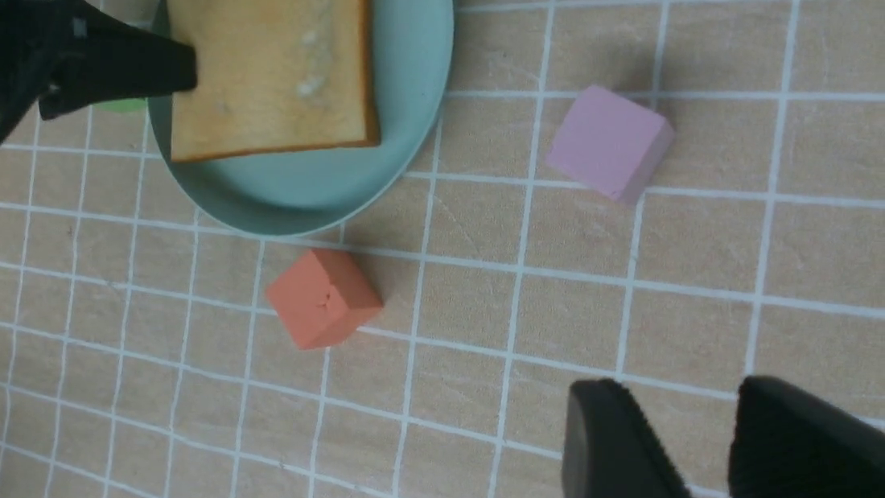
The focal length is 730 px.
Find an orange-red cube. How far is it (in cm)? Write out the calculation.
Pixel: (323, 298)
Edge pixels: (284, 325), (361, 269)
Apparent span = √((361 - 284)² + (325 - 269)²) = 95 px
Real span ≈ 4.8 cm
Depth = focal length · real span / apparent span = 730 · 4.8 / 95 = 36.9 cm
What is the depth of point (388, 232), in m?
0.371
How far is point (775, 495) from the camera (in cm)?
10.8
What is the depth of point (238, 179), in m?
0.415
